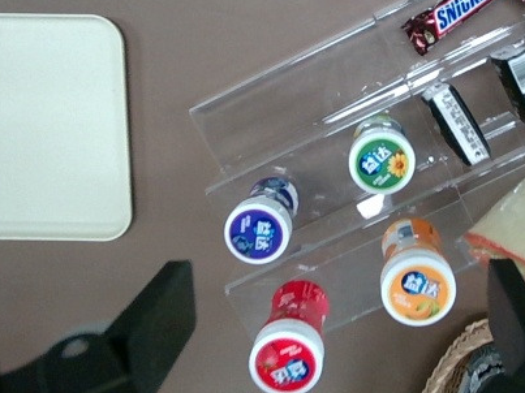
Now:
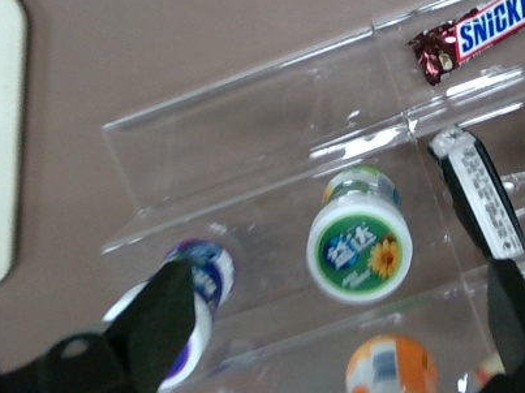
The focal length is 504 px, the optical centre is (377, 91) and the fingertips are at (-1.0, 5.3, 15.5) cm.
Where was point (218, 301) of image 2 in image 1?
[292, 211]
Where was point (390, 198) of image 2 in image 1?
[398, 130]
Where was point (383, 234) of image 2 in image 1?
[395, 150]
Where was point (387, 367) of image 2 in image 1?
[406, 232]
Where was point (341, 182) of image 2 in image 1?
[365, 126]
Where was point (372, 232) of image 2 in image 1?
[389, 149]
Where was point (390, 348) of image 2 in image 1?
[407, 223]
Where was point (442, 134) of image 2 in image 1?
[429, 87]
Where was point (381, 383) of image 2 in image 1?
[403, 239]
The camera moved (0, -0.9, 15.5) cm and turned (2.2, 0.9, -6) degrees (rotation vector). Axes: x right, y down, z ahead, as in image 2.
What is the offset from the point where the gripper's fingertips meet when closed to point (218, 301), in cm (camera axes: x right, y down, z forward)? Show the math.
In image 1: (292, 211)
Lens distortion: small
Without the rotation = (292, 211) rotated by (-2.2, -0.9, 6) degrees = (270, 222)
Disparity in y = 222 - 301 = -79 px
Pixels from centre = 222 - 91 = 131 px
Depth = (focal length · move down - pixels from centre · move ahead) / disparity = (504 · (-0.9) - 131 · 15.5) / (-79) = (-453.6 - 2030.5) / (-79) = -2484.1 / (-79) = 31.4 cm
Right of the camera = (x - centre x) · depth / focal length = (218 - 377) · 31.4 / 504 = -9.9 cm
Down from the camera = (y - centre y) · depth / focal length = (301 - 91) · 31.4 / 504 = 13.1 cm
From the fingertips = (right, down, depth) - fingertips = (-9.9, 13.1, 31.4) - (-1.0, 5.3, 15.5) = (-8.9, 7.8, 15.9) cm
Is that point where the fingertips would close? no
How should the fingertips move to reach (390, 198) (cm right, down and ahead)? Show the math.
In image 1: (398, 130)
Lens distortion: small
Without the rotation = (398, 130) rotated by (-2.2, -0.9, 6) degrees = (385, 151)
Disparity in y = 151 - 198 = -47 px
Pixels from centre = 151 - 91 = 60 px
Depth = (focal length · move down - pixels from centre · move ahead) / disparity = (504 · (-0.9) - 60 · 15.5) / (-47) = (-453.6 - 930) / (-47) = -1383.6 / (-47) = 29.4 cm
Right of the camera = (x - centre x) · depth / focal length = (390 - 377) · 29.4 / 504 = 0.8 cm
Down from the camera = (y - centre y) · depth / focal length = (198 - 91) · 29.4 / 504 = 6.2 cm
From the fingertips = (right, down, depth) - fingertips = (0.8, 6.2, 29.4) - (-1.0, 5.3, 15.5) = (1.8, 0.9, 13.9) cm
Is that point where the fingertips would close? no
